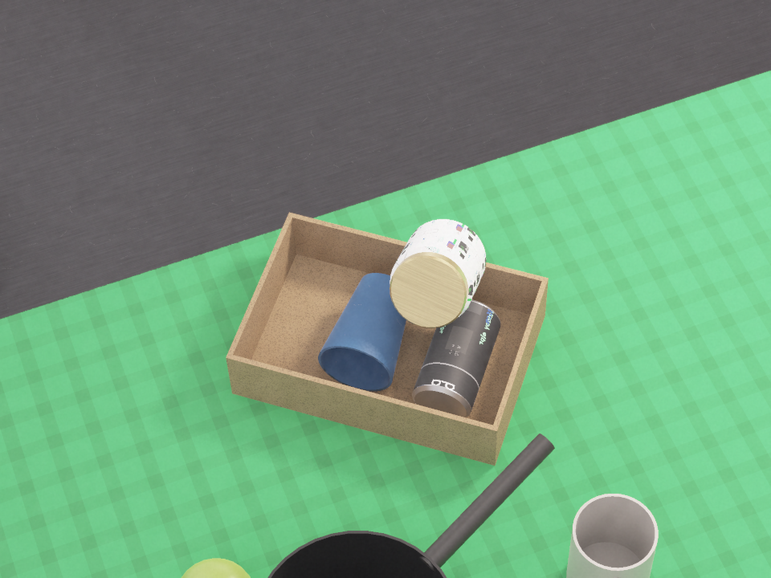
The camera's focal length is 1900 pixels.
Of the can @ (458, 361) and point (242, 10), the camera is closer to the can @ (458, 361).
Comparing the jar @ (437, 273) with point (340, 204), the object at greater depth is point (340, 204).
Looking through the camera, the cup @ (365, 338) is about 202 cm away.
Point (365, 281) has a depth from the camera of 208 cm.
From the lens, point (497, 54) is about 356 cm away.
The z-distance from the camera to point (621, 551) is 197 cm.
